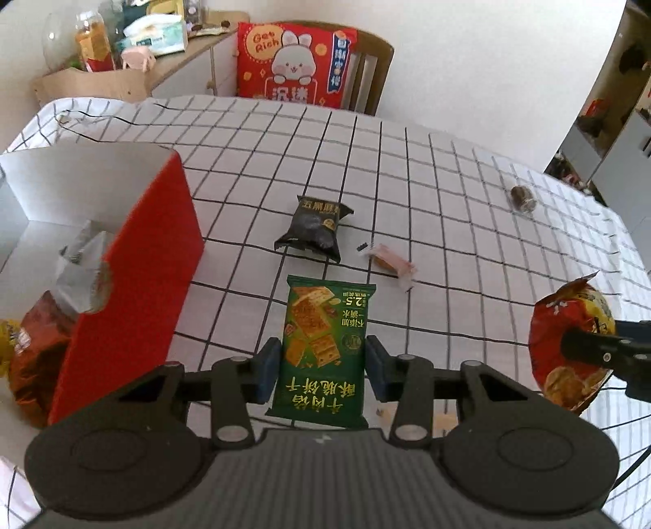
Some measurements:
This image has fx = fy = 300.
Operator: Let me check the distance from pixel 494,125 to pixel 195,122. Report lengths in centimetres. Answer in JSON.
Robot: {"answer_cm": 106.7}
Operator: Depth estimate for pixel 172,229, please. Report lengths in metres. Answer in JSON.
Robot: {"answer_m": 0.191}
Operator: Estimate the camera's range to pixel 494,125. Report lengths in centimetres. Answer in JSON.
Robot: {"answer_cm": 93.1}
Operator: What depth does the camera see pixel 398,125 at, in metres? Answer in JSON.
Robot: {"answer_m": 0.417}
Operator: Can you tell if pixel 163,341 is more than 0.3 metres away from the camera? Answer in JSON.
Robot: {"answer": false}
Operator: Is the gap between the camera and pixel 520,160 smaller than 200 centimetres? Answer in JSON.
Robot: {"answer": true}
